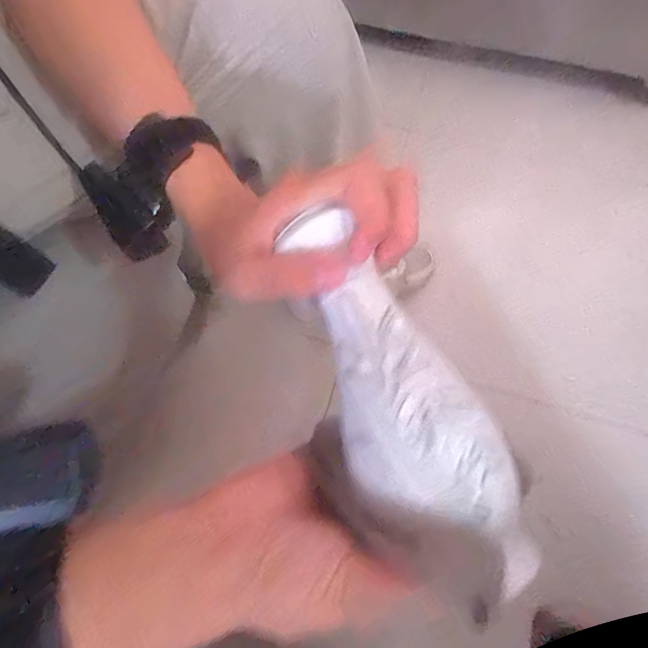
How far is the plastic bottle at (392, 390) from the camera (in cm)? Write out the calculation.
Edge pixels: (274, 242), (520, 593)
Physical size ≈ 19.8 cm
Size in pixels = √((520 - 274)² + (593 - 242)²) = 429 px
Focal length ≈ 390 px
Distance from the camera = focal length × physical size / size in pixels = 390 × 19.8 / 429 = 18.0 cm
